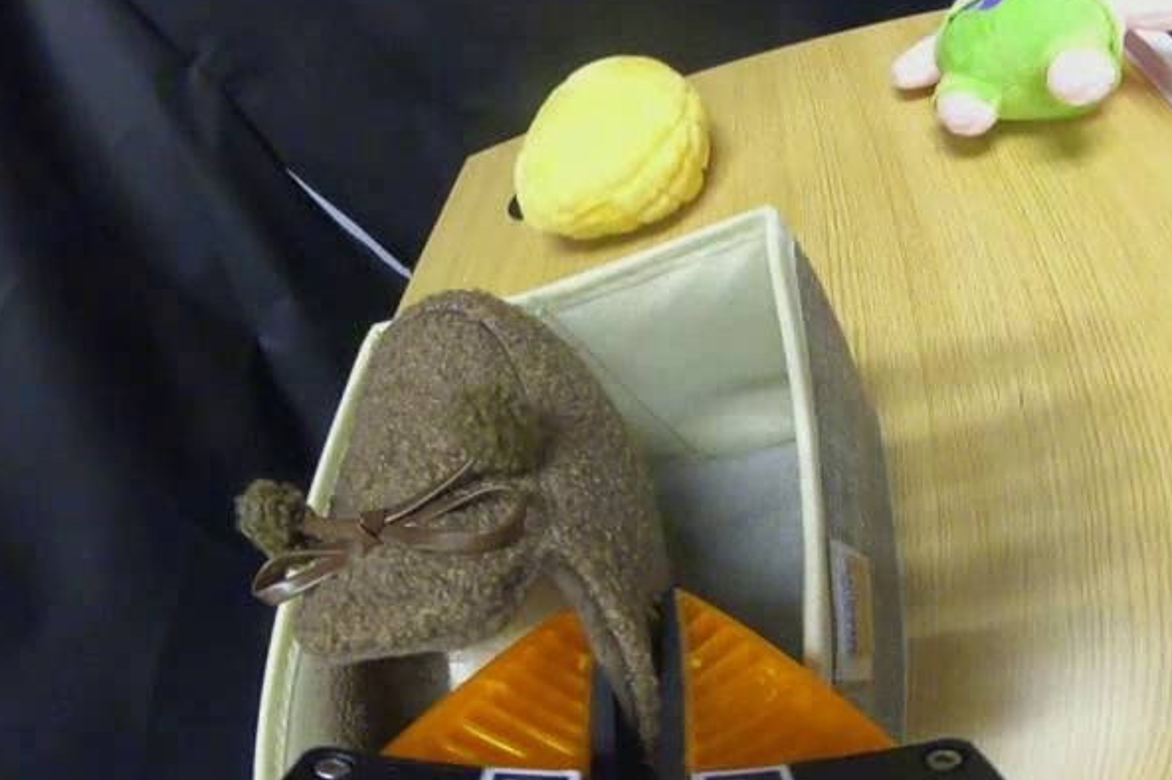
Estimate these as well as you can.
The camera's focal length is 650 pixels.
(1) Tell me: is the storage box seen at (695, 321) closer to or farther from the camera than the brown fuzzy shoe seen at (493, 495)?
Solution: farther
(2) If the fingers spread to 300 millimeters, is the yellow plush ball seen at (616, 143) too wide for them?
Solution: no
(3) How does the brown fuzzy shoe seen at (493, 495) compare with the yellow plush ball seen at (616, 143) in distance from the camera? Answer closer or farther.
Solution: closer
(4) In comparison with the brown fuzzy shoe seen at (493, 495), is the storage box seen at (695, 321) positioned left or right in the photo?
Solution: right
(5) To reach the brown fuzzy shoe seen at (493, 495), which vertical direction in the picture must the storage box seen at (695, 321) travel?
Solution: down
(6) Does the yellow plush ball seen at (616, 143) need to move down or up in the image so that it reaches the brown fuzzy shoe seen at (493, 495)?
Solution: down
